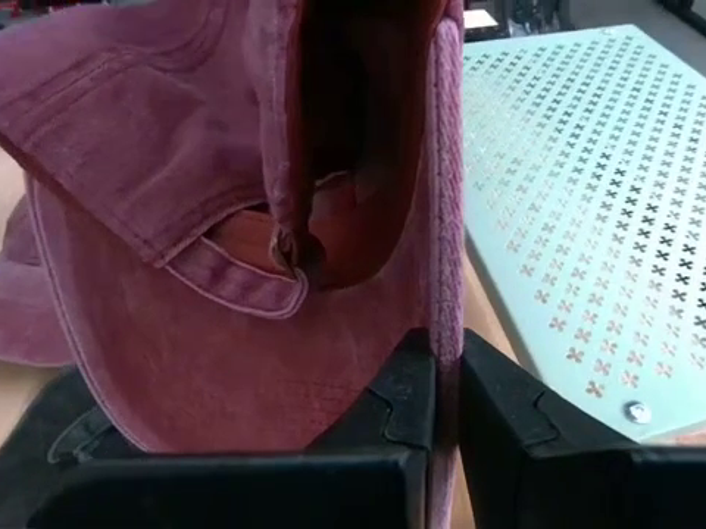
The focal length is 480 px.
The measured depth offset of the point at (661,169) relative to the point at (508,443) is 0.20 m.
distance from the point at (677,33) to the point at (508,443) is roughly 3.31 m
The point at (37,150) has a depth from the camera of 0.16 m.
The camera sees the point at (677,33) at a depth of 2.49 m.
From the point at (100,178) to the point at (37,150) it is 0.02 m.
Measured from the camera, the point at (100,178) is 0.17 m away.
